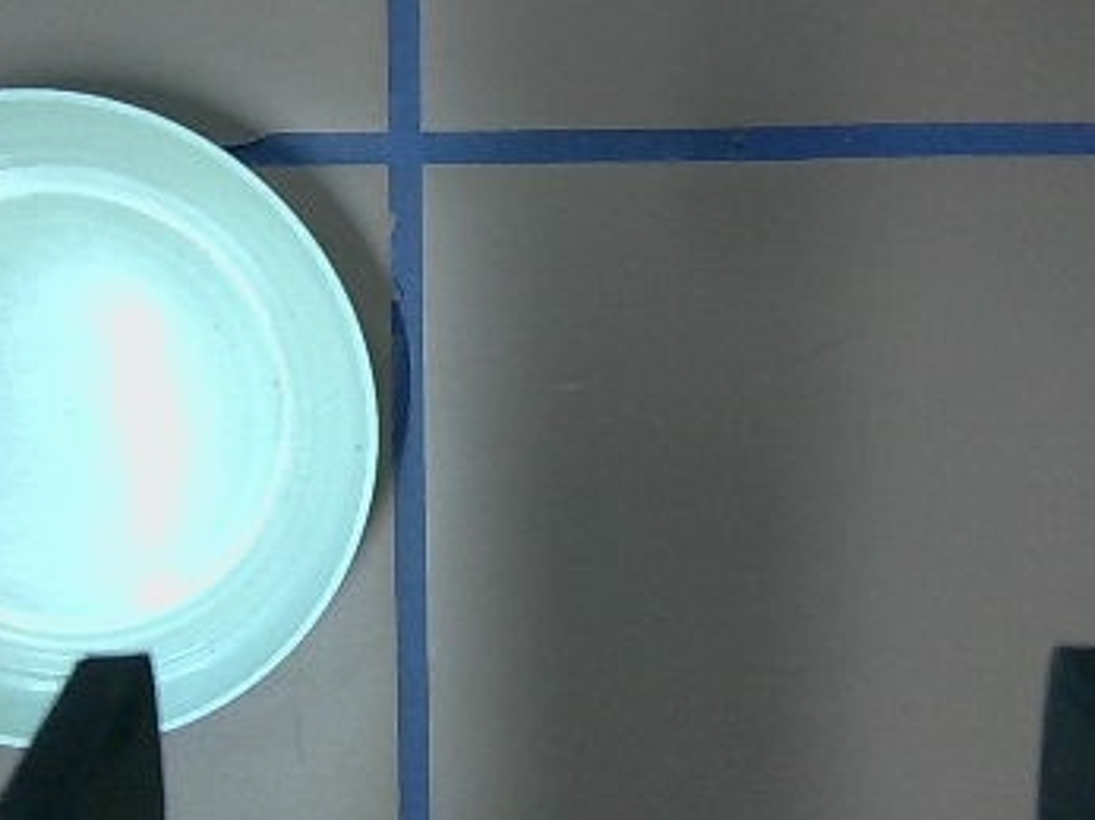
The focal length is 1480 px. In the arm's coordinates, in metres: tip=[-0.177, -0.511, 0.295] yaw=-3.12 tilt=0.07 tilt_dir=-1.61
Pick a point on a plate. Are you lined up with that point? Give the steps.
Plate: at (42, 389)
Going straight down, the gripper lands at: (548, 331)
Gap right in the picture ≈ -0.154 m
Gap up in the picture ≈ -0.014 m
Picture right, in the arm's axes = (cos(yaw), sin(yaw)) = (cos(-3.12), sin(-3.12)) = (-1.000, -0.022)
Picture up, in the arm's axes = (-sin(yaw), cos(yaw)) = (0.022, -1.000)
Move = gap right · picture right + gap up · picture up = -0.154 · (-1.000, -0.022) + (-0.014) · (0.022, -1.000) = (0.154, 0.017) m
New position = tip + move = (-0.177, -0.511) + (0.154, 0.017) = (-0.023, -0.494) m
Distance to move = √(0.154² + 0.017²) = 0.155 m
Lined up (within 0.02 m)? 0.155 ≥ 0.02, so no
